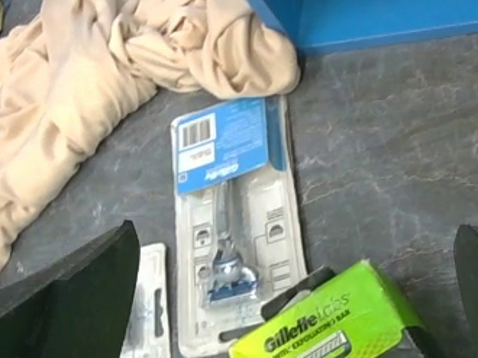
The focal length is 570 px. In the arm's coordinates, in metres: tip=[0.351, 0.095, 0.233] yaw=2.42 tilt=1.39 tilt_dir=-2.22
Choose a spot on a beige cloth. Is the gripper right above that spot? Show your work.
Beige cloth: pixel (126, 28)
Going straight down, the gripper lands at: (434, 353)
Gap right in the image ≈ -0.229 m
Gap up in the image ≈ 0.290 m
Image right, in the arm's axes = (cos(yaw), sin(yaw)) = (cos(2.42), sin(2.42)) = (-0.751, 0.661)
Image up, in the arm's axes = (-sin(yaw), cos(yaw)) = (-0.661, -0.751)
Move = gap right · image right + gap up · image up = -0.229 · (-0.751, 0.661) + 0.290 · (-0.661, -0.751) = (-0.020, -0.369) m
Target = tip + move = (0.351, 0.095) + (-0.020, -0.369) = (0.331, -0.274) m
Length of the move = √((-0.020)² + (-0.369)²) = 0.370 m
Lined up (within 0.02 m)? 0.370 ≥ 0.02, so no
